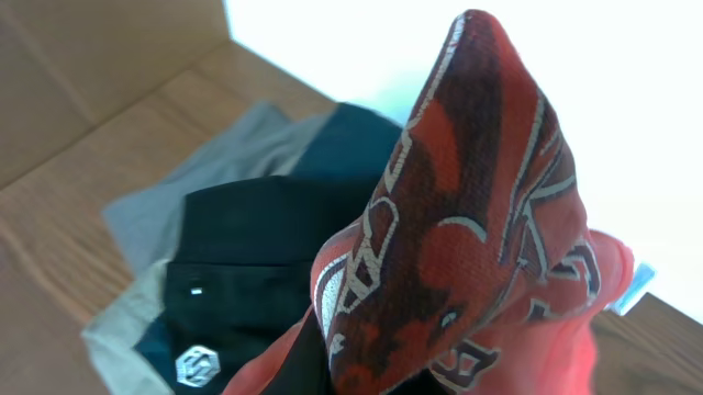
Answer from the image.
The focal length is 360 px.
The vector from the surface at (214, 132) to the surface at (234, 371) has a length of 280 millimetres.
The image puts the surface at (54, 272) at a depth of 313 millimetres.
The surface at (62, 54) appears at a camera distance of 330 millimetres.
